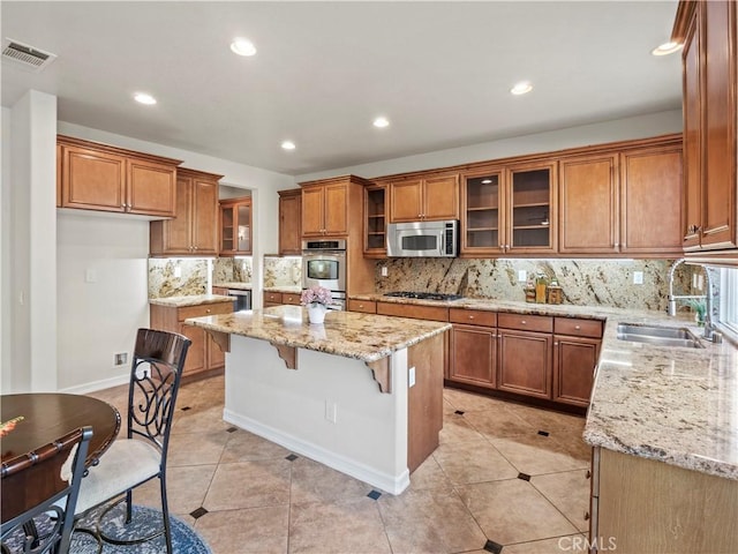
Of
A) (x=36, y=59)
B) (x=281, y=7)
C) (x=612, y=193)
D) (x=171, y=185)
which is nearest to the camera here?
(x=281, y=7)

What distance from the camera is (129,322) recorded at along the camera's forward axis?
14.0ft

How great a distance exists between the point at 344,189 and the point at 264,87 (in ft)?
6.49

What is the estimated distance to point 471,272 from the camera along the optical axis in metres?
4.49

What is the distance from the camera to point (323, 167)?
554 centimetres

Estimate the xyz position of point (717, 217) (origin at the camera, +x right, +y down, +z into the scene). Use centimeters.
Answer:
(118, -20, 127)

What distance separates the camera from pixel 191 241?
14.7 feet

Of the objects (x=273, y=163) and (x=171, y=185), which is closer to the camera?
(x=171, y=185)

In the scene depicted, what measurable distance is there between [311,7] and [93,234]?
3419 millimetres

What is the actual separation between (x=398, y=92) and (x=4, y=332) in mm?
4000

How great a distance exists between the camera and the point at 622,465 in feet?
3.50

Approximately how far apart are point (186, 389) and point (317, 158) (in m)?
3.23

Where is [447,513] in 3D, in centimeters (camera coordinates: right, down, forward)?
(44, 130, 207)

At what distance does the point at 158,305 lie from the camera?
4355 millimetres

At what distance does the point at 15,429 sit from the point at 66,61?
95.3 inches

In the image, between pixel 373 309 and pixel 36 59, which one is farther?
pixel 373 309

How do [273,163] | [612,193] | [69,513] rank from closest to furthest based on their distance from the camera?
[69,513], [612,193], [273,163]

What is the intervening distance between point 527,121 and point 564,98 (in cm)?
53

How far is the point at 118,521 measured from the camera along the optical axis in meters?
2.00

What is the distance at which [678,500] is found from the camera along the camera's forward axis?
100cm

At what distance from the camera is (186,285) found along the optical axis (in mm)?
4781

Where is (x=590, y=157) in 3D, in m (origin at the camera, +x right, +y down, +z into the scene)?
(2.06, -1.11, 3.48)

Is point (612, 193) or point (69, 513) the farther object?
point (612, 193)
